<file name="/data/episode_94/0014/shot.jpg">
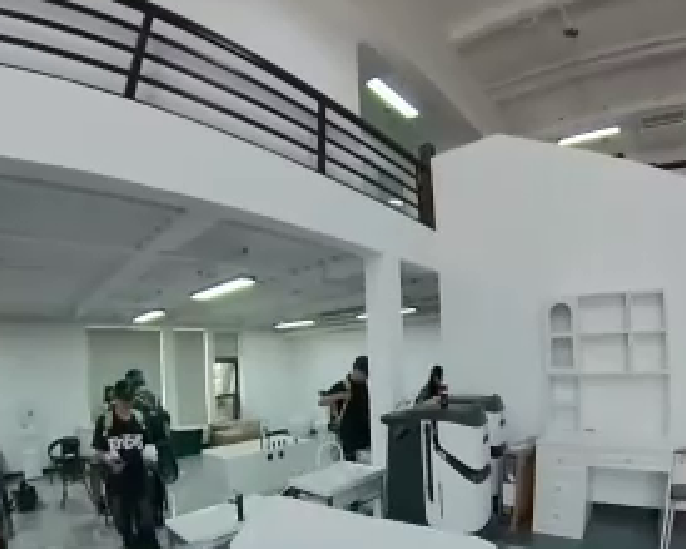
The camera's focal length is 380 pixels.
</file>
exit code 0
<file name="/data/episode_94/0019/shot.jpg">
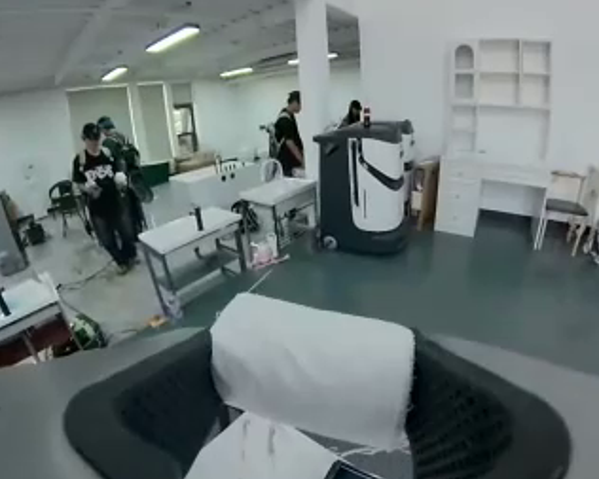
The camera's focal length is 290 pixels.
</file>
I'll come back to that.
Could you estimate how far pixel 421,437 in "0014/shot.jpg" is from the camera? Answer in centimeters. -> 226
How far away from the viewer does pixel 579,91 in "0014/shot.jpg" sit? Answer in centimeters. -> 594
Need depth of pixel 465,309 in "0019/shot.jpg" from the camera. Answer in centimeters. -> 169
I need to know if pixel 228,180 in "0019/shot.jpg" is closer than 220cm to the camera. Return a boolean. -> False
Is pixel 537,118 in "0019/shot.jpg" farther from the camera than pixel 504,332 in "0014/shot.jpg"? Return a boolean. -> False
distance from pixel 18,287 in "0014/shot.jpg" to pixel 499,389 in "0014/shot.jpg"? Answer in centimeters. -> 564
